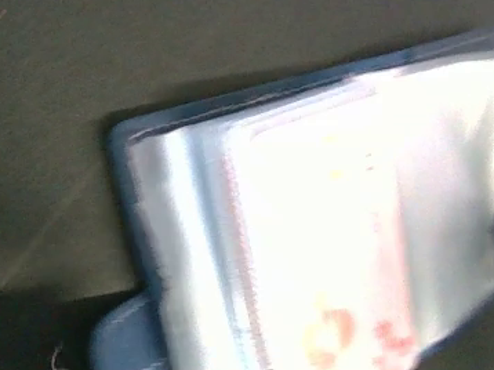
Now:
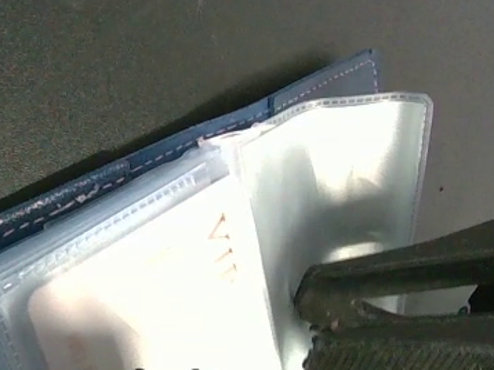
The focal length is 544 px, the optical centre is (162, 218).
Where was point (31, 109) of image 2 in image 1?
[228, 32]
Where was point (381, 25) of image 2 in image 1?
out of view
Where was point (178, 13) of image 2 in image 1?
out of view
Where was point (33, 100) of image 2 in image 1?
[230, 26]
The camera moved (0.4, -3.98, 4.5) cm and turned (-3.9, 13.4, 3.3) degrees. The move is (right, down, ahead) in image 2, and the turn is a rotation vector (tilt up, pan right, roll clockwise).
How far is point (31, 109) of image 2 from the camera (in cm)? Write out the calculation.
Same point in image 1: (228, 32)
Lens distortion: small
With the camera's turn undone = (228, 32) rotated by (3.9, -13.4, -3.3) degrees = (88, -11)
Disparity in y = -11 - 109 = -120 px
Pixels from centre = -11 - 218 = -229 px
Depth = (focal length · move down - pixels from centre · move ahead) / disparity = (544 · (-3.98) - (-229) · 4.5) / (-120) = (-2165.12 - (-1030.5)) / (-120) = -1134.62 / (-120) = 9.5 cm
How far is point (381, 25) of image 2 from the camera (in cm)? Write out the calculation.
Same point in image 1: out of view, so can't triangulate
Depth ≈ 18.5 cm
